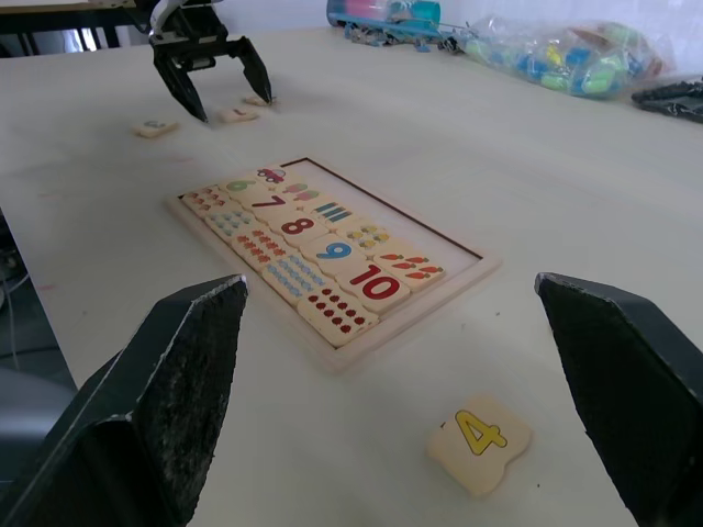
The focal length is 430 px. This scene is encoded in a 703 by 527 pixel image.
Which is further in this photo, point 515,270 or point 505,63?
point 505,63

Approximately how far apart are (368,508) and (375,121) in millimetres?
393

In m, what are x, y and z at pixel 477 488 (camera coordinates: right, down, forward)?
(0.047, 0.086, 0.157)

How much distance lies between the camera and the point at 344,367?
201 millimetres

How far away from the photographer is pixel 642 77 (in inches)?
21.78

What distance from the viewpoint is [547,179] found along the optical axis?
0.364 metres

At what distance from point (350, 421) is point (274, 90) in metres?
0.474

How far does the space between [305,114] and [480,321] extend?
1.096ft

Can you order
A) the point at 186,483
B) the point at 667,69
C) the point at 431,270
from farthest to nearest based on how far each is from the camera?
the point at 667,69, the point at 431,270, the point at 186,483

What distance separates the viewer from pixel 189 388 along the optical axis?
69 millimetres

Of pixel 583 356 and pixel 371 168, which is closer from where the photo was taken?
pixel 583 356

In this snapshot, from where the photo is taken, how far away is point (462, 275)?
25.6 centimetres

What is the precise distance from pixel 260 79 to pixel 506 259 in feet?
1.151

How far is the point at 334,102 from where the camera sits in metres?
0.513

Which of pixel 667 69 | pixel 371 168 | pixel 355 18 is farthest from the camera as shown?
pixel 355 18

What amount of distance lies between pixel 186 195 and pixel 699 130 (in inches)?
21.77

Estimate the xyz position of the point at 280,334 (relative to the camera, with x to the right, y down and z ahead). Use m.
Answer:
(-0.035, 0.039, 0.216)

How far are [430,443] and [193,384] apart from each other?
12.7 centimetres

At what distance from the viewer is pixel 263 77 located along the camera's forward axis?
1.572ft

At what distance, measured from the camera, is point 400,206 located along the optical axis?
1.047ft

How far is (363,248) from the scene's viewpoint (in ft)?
0.886

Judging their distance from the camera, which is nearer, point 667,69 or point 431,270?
point 431,270

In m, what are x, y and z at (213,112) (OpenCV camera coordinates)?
(-0.151, -0.159, 0.473)
